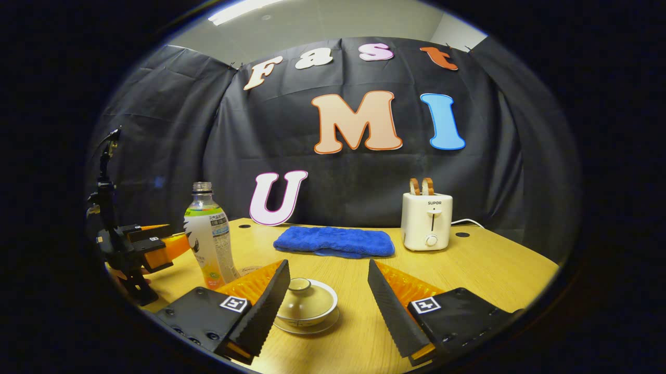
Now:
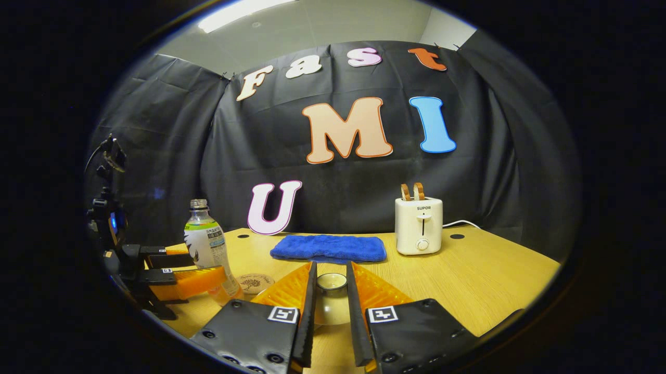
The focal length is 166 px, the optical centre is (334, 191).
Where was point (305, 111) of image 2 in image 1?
[314, 101]
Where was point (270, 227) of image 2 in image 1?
[273, 218]
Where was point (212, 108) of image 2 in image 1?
[218, 97]
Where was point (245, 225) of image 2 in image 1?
[247, 215]
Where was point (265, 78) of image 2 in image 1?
[274, 68]
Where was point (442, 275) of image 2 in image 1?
[450, 271]
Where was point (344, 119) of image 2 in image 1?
[354, 111]
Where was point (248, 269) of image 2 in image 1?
[249, 261]
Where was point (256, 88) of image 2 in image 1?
[265, 78]
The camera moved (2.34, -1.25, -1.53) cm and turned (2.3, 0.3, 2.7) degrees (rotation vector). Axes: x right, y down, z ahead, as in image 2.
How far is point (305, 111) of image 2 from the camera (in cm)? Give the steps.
Same point in image 1: (314, 101)
Lens distortion: too large to triangulate
Depth by eye ≈ 79.0 cm
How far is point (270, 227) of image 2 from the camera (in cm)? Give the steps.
Same point in image 1: (273, 218)
Lens distortion: too large to triangulate
Depth by eye ≈ 73.1 cm
